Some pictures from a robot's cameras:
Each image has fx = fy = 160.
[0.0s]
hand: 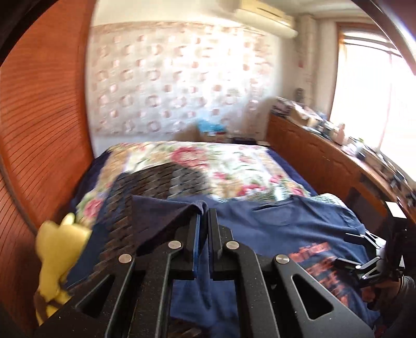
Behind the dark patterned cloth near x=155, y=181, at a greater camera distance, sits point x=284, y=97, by 5 ft.
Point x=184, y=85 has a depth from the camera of 5 ft.
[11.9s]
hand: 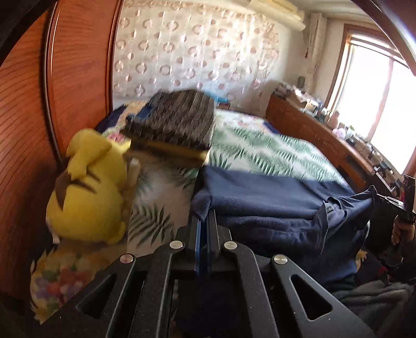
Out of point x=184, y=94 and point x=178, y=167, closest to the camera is point x=178, y=167.
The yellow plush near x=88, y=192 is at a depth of 1 ft.
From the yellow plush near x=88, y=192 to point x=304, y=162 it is 2 ft.
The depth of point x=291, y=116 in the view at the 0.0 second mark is 5 ft.
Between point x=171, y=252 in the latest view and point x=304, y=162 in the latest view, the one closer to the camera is point x=171, y=252 in the latest view.
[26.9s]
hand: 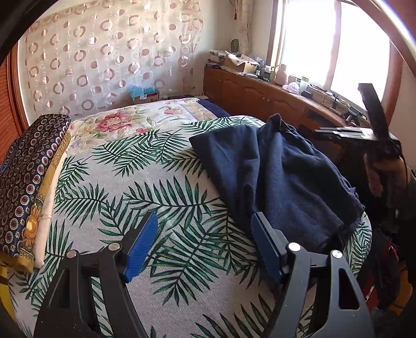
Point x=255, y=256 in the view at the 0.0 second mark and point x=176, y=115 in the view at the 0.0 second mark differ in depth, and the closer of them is point x=255, y=256 in the view at the 0.0 second mark.
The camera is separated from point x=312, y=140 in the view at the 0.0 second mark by 4 ft.
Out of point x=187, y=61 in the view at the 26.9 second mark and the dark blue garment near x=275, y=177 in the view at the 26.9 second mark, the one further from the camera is point x=187, y=61 in the view at the 26.9 second mark.
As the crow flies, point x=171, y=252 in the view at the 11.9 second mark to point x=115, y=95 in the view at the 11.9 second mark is 7 ft.
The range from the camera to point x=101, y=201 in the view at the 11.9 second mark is 1 ft.
